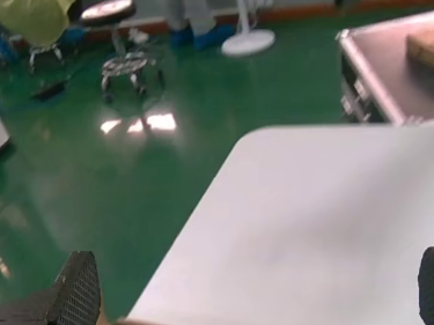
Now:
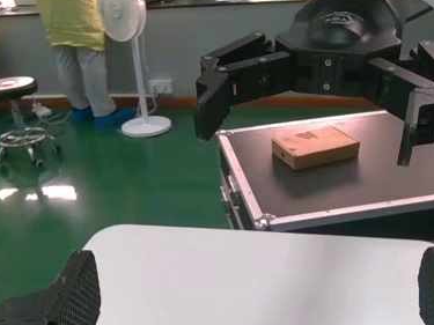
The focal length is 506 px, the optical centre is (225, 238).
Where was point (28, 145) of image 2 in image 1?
[130, 72]
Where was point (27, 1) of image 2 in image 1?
out of view
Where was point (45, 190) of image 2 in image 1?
[149, 119]
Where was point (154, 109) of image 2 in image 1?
[255, 24]
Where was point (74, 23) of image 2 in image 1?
out of view
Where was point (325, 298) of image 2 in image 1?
out of view
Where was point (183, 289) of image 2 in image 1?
[354, 193]
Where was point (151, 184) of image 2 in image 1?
[257, 104]
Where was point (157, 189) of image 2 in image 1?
[265, 109]
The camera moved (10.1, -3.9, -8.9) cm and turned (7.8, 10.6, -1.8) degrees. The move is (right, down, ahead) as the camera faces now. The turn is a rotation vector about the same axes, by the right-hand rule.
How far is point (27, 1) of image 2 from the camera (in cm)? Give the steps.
In image 1: out of view, so can't triangulate
Depth ≈ 363.6 cm
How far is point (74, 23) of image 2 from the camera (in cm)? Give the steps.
In image 1: out of view, so can't triangulate
Depth ≈ 319.0 cm
